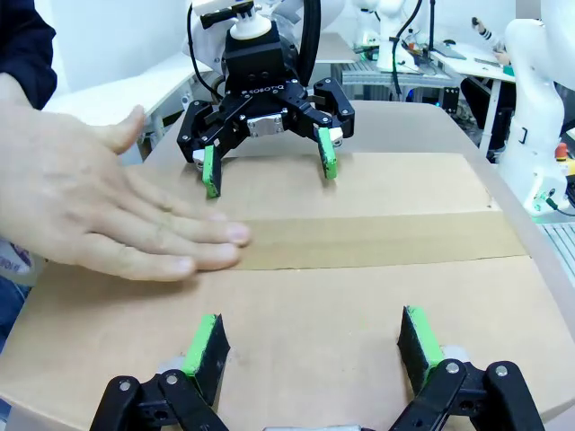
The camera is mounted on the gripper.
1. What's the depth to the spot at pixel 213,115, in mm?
Roughly 276 mm
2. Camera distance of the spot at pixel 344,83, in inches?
Roughly 59.0 in
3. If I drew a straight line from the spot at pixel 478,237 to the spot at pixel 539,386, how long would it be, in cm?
Roughly 11.0 cm
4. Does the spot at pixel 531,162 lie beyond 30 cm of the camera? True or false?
True
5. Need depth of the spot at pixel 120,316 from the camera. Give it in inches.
Roughly 6.2 in
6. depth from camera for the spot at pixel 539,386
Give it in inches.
Roughly 4.2 in
